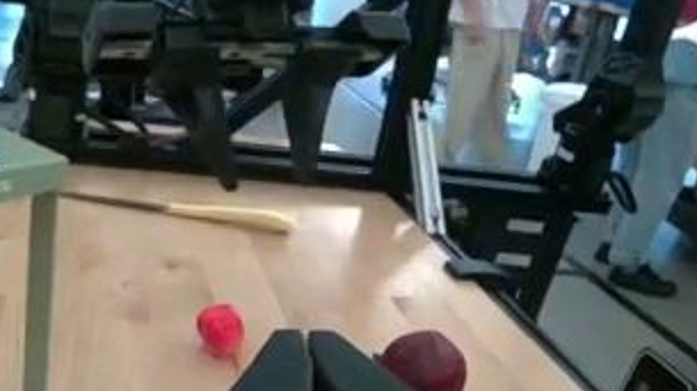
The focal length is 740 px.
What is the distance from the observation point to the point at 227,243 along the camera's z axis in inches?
23.97

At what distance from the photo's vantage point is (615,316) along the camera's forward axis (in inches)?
120.32

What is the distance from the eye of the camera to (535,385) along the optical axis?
1.637 feet

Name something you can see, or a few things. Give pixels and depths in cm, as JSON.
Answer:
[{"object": "small red fruit", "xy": [220, 332], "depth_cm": 43.9}, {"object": "dark red ball", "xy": [423, 364], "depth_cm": 42.2}]

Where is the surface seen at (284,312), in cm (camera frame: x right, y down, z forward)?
(-4.6, 8.2, 51.7)

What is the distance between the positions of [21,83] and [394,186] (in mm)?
444

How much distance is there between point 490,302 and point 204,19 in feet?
1.119

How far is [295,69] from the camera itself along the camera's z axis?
0.430 meters

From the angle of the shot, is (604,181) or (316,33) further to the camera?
(604,181)

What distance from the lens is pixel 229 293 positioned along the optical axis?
0.525 meters

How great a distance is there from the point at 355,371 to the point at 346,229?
0.608m

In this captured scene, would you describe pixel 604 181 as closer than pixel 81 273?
No

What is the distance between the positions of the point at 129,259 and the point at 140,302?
0.218 feet

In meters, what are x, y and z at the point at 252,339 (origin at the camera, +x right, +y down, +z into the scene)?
(-0.063, 0.093, 0.472)

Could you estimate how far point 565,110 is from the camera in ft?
3.042

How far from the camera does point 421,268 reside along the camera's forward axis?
652mm

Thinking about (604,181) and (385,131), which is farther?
(604,181)

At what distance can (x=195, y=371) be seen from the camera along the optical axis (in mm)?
423
